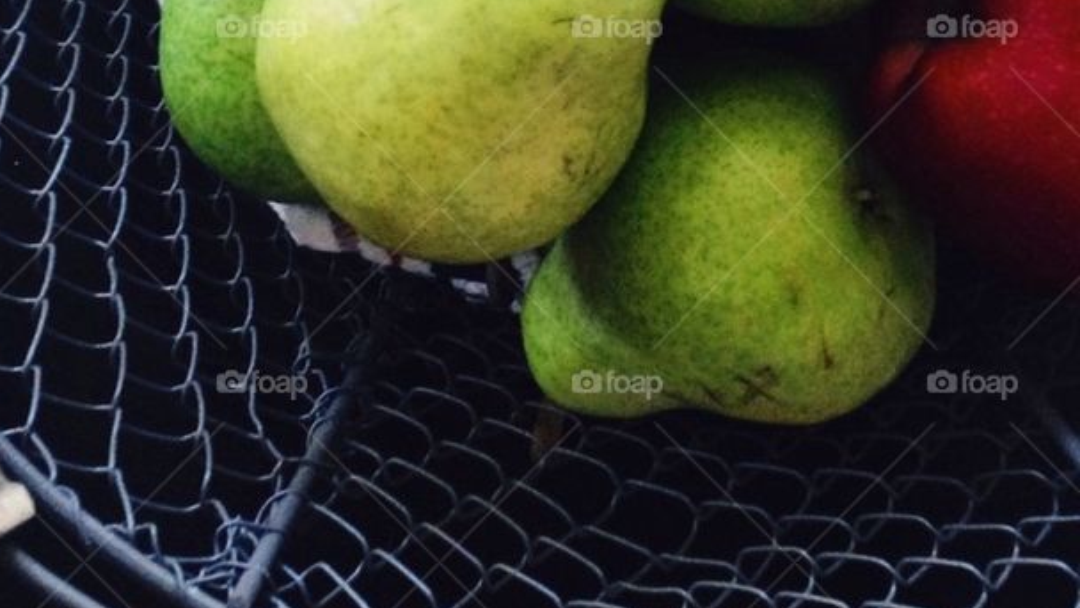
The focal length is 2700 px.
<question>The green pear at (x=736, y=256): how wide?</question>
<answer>2.9 in.</answer>
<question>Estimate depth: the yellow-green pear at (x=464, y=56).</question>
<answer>18.8 in.</answer>
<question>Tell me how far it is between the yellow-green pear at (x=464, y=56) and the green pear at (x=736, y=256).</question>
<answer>2.8 in.</answer>
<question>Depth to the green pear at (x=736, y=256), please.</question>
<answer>19.8 in.</answer>
